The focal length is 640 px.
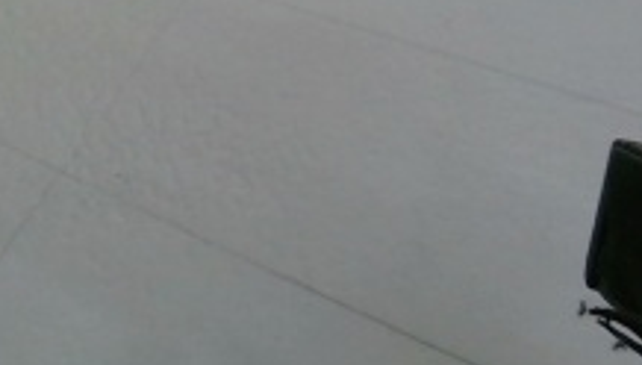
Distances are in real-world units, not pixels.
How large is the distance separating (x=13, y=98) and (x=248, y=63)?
0.085m

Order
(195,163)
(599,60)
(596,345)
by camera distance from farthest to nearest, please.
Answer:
(599,60) > (195,163) > (596,345)

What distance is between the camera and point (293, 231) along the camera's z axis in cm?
19.3

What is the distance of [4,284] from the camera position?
182 millimetres

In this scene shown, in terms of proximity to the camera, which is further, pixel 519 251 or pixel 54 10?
pixel 54 10

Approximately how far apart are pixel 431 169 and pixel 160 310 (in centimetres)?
9.1

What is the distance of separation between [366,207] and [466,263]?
31 millimetres

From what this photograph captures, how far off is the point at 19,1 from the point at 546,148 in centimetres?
19.7

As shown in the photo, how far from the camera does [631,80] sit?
0.718ft

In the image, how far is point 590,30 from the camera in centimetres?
22.8

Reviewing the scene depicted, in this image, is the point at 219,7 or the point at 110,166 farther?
the point at 219,7

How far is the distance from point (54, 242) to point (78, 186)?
0.064 feet

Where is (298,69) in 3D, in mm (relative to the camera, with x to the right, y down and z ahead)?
(-8, -39, 219)

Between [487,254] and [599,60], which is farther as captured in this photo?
[599,60]

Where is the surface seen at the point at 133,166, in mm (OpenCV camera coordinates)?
(-60, -5, 201)

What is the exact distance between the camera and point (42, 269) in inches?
7.28

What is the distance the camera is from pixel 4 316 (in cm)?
17.8

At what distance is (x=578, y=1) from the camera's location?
234mm

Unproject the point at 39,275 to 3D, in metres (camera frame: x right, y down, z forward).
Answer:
(-0.084, 0.028, 0.184)

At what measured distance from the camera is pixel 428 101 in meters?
0.214

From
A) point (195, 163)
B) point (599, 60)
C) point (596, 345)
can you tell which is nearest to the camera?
point (596, 345)

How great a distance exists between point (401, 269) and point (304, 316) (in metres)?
0.031

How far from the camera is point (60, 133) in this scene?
0.206m
